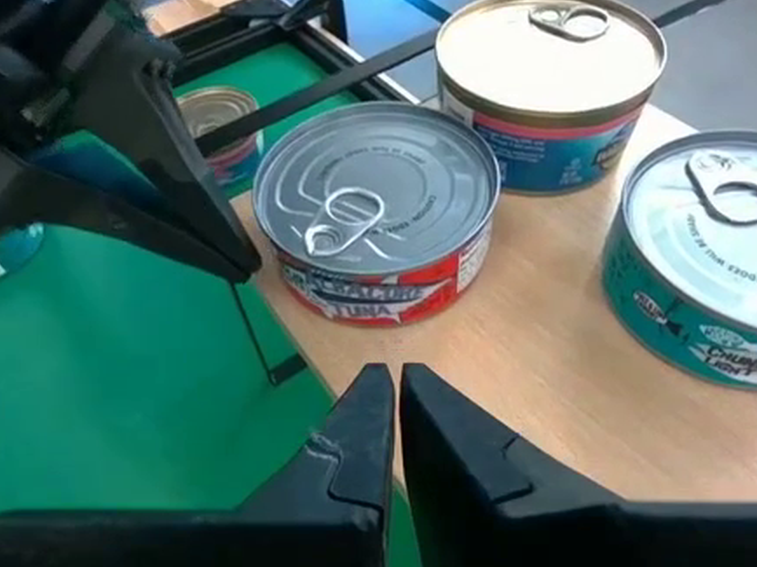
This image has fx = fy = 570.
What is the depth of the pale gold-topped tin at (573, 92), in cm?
19.8
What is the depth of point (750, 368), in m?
0.161
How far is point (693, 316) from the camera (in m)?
0.159
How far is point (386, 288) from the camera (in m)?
0.179
